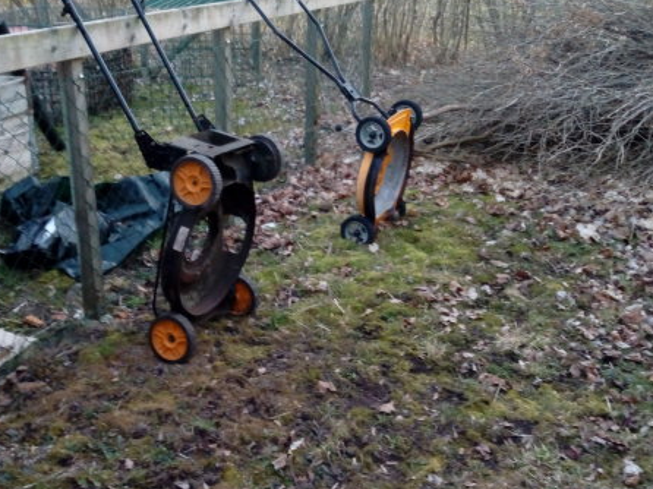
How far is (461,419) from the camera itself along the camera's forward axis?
11.1 ft

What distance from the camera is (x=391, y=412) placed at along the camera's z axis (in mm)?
3372

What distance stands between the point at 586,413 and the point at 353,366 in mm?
1055

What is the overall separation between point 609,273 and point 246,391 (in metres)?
2.58

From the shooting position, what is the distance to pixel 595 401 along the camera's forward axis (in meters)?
3.57

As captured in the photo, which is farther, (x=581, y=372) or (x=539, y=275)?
(x=539, y=275)

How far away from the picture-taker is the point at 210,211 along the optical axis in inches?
139

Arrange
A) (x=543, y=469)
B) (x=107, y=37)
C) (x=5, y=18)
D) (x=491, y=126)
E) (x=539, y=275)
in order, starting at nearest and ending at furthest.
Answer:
(x=543, y=469), (x=107, y=37), (x=539, y=275), (x=491, y=126), (x=5, y=18)

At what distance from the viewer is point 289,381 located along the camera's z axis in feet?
11.4

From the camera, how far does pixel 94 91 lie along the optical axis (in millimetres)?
7218

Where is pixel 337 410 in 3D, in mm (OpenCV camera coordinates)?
(45, 718, 3326)

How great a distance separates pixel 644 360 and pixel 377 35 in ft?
22.6

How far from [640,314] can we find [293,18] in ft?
20.0

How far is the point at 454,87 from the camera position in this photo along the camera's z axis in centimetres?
735

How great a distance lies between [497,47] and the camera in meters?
7.68

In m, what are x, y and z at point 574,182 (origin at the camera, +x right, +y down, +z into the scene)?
(1.99, -0.50, 6.24)

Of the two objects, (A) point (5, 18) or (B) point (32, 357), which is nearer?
(B) point (32, 357)

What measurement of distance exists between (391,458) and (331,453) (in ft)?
0.80

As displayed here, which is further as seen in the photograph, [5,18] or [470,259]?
[5,18]

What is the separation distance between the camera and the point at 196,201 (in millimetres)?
3154

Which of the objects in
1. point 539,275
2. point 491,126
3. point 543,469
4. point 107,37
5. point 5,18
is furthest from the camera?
point 5,18

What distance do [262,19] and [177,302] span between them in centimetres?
238

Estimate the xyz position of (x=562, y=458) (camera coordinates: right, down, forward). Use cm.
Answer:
(95, 87, 317)
